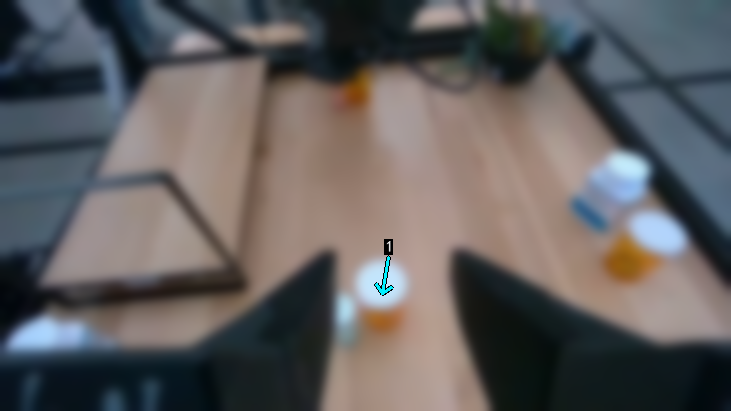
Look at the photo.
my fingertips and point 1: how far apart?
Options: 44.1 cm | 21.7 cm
21.7 cm
